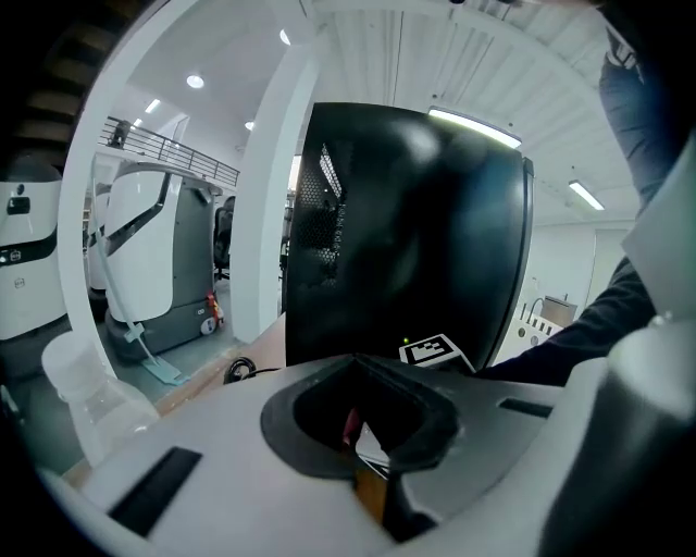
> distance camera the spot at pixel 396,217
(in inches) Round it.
8 inches
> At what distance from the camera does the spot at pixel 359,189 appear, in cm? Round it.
21 centimeters
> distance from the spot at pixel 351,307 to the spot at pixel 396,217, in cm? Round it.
14 centimeters
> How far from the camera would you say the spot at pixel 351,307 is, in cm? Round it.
24 centimeters
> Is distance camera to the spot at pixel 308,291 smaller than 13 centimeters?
no
